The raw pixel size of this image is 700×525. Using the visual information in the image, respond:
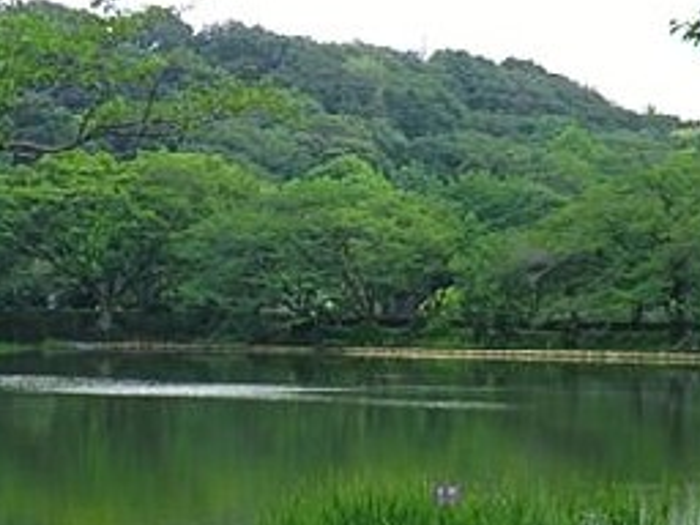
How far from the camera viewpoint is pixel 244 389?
51.6 meters

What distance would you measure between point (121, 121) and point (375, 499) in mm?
3593

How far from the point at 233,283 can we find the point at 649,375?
66.6 ft

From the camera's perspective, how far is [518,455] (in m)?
31.7

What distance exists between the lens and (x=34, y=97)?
48.8 feet

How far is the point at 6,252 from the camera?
73.0 meters

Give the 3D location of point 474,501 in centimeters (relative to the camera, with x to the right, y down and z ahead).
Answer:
(97, 188, 1508)

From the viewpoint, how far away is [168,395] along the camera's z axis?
47689 millimetres

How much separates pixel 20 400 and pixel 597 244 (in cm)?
3086

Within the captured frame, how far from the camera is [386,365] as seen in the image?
69533 millimetres

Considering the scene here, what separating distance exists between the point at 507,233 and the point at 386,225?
5497 millimetres

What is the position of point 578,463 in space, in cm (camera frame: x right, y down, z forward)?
(359, 317, 3048)

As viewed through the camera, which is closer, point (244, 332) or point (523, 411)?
point (523, 411)

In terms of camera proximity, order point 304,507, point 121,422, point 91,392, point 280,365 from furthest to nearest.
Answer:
point 280,365, point 91,392, point 121,422, point 304,507

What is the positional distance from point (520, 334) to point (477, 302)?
212 cm

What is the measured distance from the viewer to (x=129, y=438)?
116 ft

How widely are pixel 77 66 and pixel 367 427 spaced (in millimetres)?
24220

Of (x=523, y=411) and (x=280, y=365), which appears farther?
(x=280, y=365)

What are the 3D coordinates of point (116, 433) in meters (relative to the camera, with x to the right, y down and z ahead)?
(-4.46, 3.26, 36.34)

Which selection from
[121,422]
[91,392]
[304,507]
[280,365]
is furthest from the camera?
[280,365]

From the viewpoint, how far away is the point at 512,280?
7287 cm

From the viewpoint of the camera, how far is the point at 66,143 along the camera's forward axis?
14123 mm
